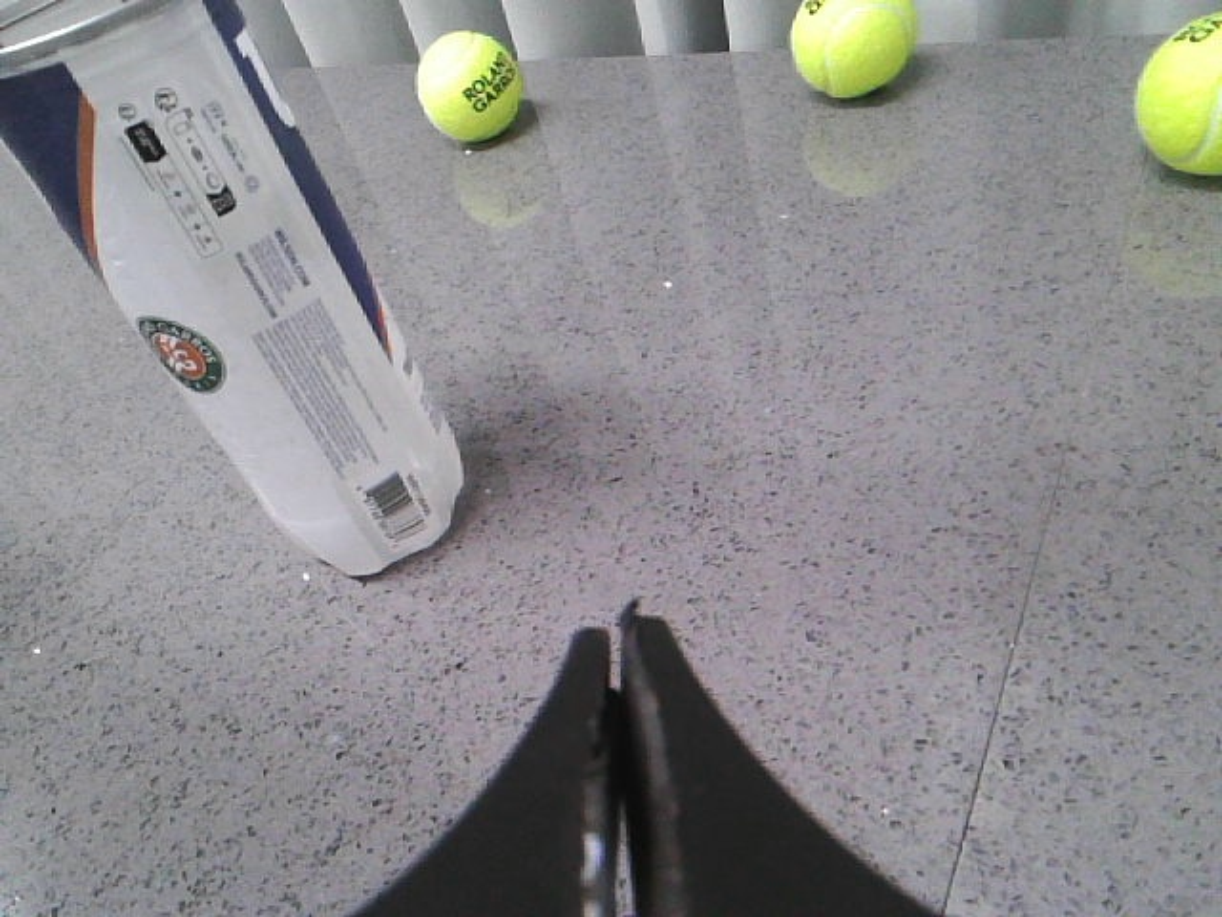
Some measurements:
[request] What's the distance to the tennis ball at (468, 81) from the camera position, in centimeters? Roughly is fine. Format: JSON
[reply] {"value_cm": 58}
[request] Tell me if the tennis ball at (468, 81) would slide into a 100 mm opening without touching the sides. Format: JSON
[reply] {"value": true}
